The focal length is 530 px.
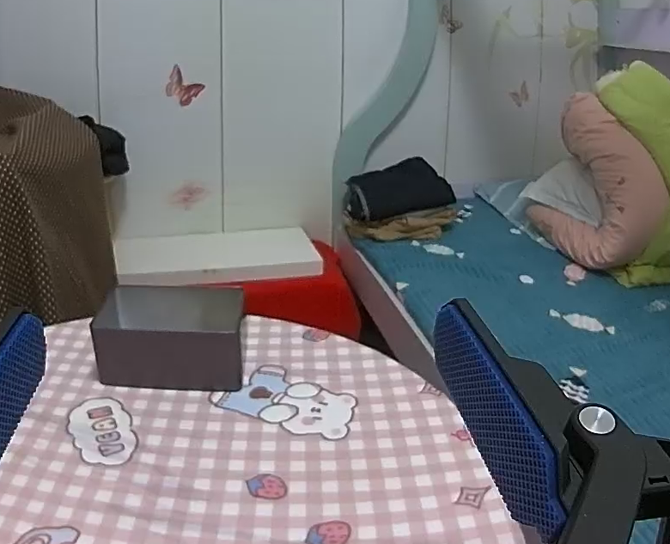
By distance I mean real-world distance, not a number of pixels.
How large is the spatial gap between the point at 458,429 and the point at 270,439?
0.545 feet

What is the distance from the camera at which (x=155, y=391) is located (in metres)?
0.493

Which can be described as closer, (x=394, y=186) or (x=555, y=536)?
(x=555, y=536)

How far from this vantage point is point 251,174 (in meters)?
1.760

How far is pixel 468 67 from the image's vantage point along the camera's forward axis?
1803 millimetres

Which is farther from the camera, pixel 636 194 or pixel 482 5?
pixel 482 5

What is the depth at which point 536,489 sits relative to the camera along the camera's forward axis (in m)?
0.082

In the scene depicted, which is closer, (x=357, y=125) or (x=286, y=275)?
(x=286, y=275)

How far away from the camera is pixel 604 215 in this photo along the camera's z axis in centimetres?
140.1

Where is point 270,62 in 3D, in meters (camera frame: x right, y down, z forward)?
(-0.200, -0.679, 1.622)

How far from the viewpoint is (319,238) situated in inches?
75.56

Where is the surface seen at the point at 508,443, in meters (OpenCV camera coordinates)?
(0.034, 0.033, 0.094)

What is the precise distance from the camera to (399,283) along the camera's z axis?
1.402 m

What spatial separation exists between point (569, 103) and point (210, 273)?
4.165 feet

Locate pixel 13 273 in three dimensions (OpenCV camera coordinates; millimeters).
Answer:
(-605, 23, 881)

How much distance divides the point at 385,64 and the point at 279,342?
1402mm

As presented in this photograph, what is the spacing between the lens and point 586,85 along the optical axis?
1.965 meters

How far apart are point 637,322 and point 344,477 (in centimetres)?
106.1

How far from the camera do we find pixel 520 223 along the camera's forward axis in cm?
177.8

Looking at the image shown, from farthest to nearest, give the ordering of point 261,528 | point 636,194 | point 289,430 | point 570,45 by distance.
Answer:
1. point 570,45
2. point 636,194
3. point 289,430
4. point 261,528

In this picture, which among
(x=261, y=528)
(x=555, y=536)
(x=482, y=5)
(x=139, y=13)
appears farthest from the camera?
(x=482, y=5)

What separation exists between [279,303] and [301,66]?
0.774 metres

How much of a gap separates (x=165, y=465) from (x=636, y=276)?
136.9cm
